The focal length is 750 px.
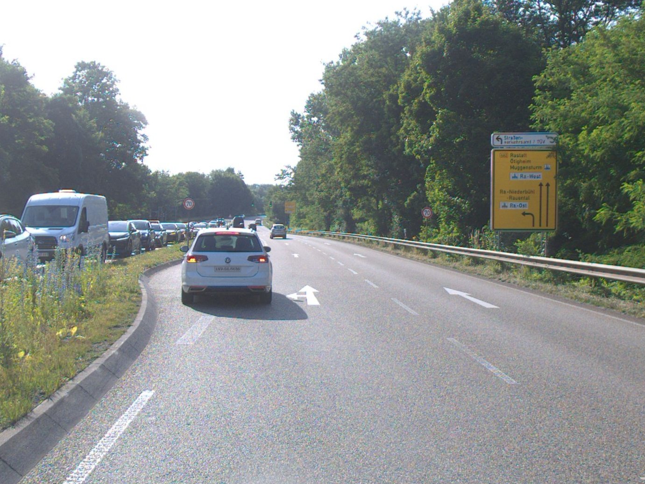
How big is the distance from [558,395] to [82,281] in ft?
29.8

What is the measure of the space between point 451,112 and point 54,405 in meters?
34.9

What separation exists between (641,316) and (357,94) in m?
48.4

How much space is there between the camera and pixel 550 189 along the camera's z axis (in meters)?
29.0

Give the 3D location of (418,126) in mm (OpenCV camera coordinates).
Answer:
(5676, -6513, 44864)

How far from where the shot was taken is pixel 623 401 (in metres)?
6.92

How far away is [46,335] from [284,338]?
322cm

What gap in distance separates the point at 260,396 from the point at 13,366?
229 cm

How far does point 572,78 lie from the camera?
33.4 meters

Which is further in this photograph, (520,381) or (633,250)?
(633,250)

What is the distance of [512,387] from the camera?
24.5 ft

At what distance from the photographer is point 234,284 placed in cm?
1339

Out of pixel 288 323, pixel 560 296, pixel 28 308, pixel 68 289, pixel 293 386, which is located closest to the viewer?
pixel 293 386

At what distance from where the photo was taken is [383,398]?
6.78 meters

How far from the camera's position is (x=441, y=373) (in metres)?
8.09

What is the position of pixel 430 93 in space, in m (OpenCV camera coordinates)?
(5.88, -7.75, 41.33)

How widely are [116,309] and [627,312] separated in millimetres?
9296

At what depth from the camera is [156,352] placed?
9.01 m

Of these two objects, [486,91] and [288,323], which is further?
[486,91]

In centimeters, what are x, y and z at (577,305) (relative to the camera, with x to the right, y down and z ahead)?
(514, 121, 1538)

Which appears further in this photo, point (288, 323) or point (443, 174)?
point (443, 174)

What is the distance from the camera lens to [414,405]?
6497mm

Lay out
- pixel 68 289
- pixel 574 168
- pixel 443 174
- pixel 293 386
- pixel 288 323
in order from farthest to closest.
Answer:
pixel 443 174, pixel 574 168, pixel 288 323, pixel 68 289, pixel 293 386
